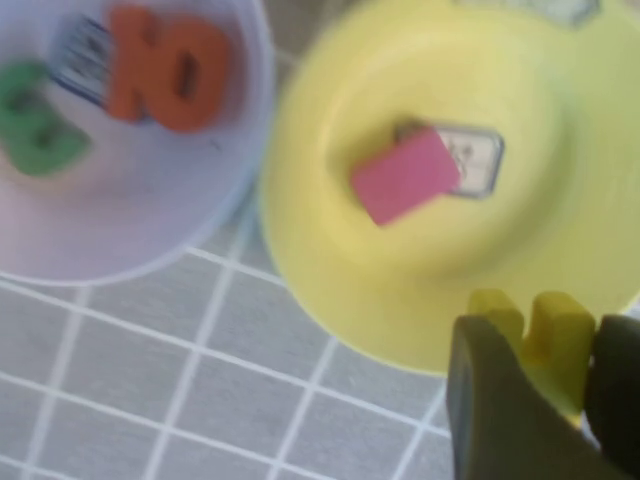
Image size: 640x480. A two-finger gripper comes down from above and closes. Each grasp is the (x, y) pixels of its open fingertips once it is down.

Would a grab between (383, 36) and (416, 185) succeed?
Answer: No

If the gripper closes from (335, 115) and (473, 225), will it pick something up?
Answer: No

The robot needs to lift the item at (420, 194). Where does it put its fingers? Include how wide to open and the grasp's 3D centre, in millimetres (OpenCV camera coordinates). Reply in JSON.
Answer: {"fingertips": [[371, 118], [433, 227]], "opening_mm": 45, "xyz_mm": [32, -25, 211]}

